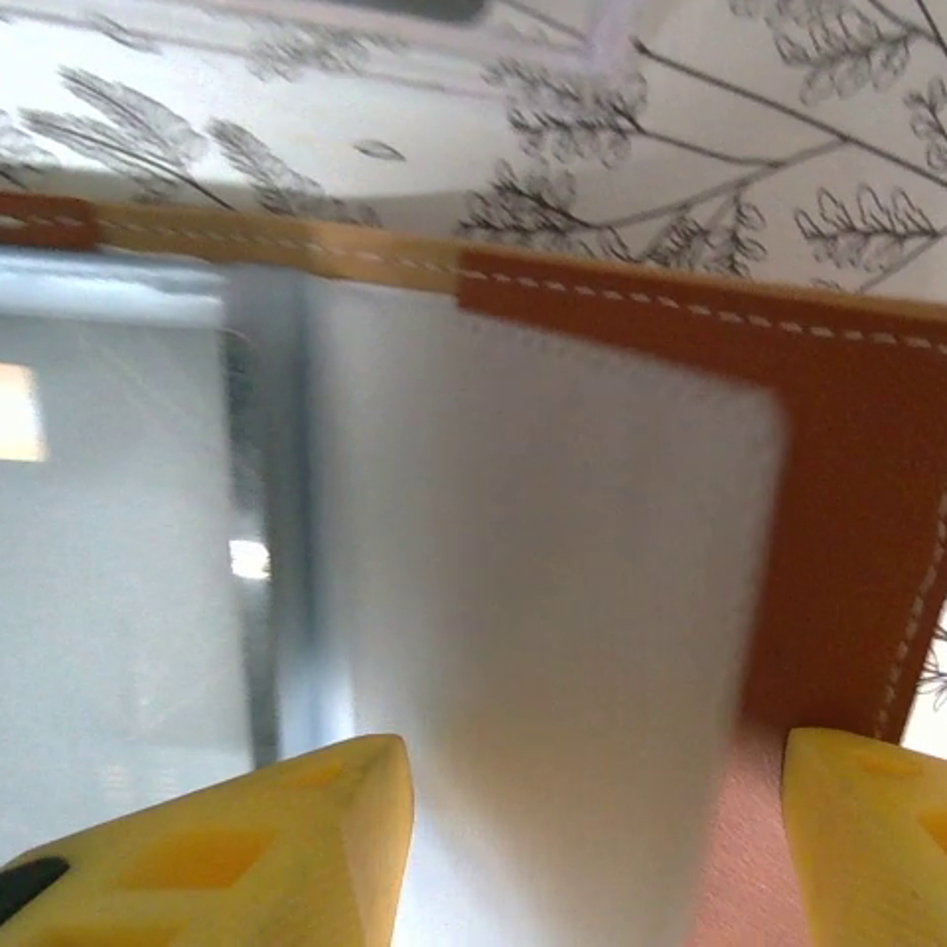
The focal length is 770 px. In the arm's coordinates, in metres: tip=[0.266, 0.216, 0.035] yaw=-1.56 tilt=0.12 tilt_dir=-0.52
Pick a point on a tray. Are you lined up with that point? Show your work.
Tray: pixel (328, 30)
Spot straight below the gripper: (593, 713)
Error right in the picture ~ -0.027 m
Error up in the picture ~ 0.083 m
Picture right, in the arm's axes = (cos(yaw), sin(yaw)) = (cos(-1.56), sin(-1.56)) = (0.011, -1.000)
Picture up, in the arm's axes = (-sin(yaw), cos(yaw)) = (1.000, 0.011)
Move = error right * picture right + error up * picture up = -0.027 * (0.011, -1.000) + 0.083 * (1.000, 0.011) = (0.083, 0.028) m
Goal = tip + move = (0.266, 0.216) + (0.083, 0.028) = (0.349, 0.244) m
Distance to move = sqrt(0.083**2 + 0.028**2) = 0.088 m
Lined up (within 0.02 m)? 0.088 >= 0.02, so no
